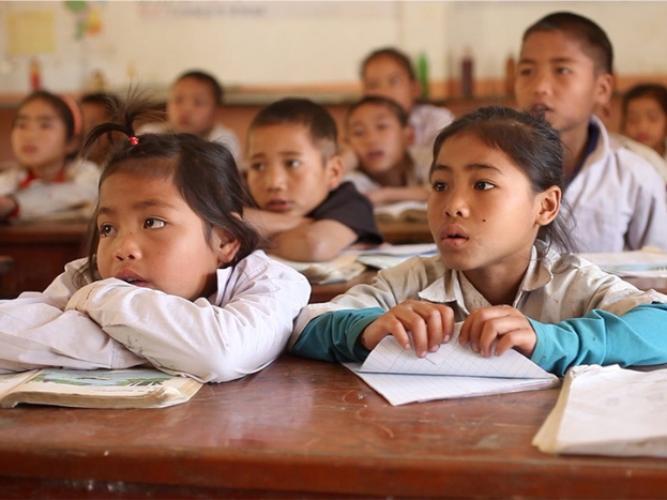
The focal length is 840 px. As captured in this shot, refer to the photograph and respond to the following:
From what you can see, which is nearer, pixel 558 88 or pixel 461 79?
pixel 558 88

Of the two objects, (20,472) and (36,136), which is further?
(36,136)

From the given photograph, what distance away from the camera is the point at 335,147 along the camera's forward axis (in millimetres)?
2643

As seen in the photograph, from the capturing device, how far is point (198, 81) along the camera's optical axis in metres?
5.19

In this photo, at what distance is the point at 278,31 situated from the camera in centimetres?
573

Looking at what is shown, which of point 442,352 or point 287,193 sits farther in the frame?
point 287,193

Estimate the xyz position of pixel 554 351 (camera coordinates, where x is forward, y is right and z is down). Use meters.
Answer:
(1.09, 0.29, 0.13)

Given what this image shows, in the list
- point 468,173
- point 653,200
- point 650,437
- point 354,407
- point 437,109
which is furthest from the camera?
point 437,109

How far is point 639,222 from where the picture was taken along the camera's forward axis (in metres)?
2.38

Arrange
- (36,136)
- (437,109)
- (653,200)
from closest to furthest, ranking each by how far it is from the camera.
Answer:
(653,200) → (36,136) → (437,109)

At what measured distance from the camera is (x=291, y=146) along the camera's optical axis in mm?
2478

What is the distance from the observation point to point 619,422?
0.87m

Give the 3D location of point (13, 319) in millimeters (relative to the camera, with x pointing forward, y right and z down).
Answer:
(1191, -452, 98)

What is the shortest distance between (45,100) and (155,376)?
3164mm

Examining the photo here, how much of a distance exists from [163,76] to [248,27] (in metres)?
0.69

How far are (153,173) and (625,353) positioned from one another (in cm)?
77

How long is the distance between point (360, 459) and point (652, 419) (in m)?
0.31

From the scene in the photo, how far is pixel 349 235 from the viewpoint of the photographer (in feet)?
7.50

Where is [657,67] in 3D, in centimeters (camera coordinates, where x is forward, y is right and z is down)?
(544, 211, -119)

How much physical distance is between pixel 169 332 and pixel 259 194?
4.54 ft

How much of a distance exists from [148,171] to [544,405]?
0.73 metres

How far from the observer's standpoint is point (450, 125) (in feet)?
4.68

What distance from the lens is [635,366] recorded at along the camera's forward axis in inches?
44.8
